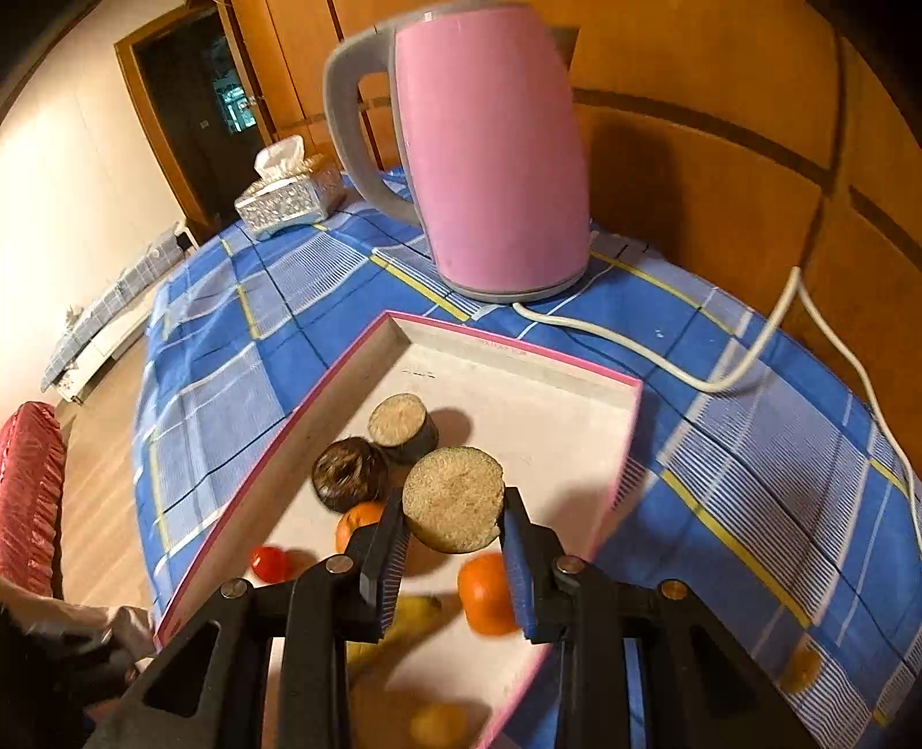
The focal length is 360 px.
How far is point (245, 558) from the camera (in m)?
0.188
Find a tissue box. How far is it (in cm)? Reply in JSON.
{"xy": [309, 188], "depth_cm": 45.8}
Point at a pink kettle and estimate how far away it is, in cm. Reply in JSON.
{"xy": [482, 102], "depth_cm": 16.1}
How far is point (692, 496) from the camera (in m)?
0.169
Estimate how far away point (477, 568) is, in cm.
13.7
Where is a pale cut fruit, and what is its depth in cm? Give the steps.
Position in the image: (453, 492)
Edges: (453, 447), (453, 552)
Apparent span = 552 - 447 = 105 px
True span ≈ 3.3 cm
Depth = focal length * true span / apparent span = 360 * 3.3 / 105 = 11.3 cm
